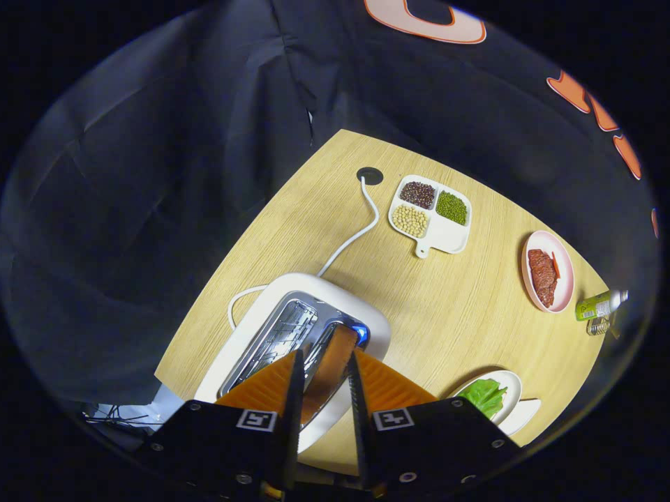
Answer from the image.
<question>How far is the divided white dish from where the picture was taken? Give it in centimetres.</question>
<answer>37.3</answer>
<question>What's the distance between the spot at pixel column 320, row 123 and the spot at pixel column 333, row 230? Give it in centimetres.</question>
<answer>59.1</answer>
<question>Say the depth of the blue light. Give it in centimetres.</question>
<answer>17.3</answer>
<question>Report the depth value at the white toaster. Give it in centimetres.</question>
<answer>18.3</answer>
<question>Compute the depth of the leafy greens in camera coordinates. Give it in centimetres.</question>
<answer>24.8</answer>
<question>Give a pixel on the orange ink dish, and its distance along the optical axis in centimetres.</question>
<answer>not in the image</answer>
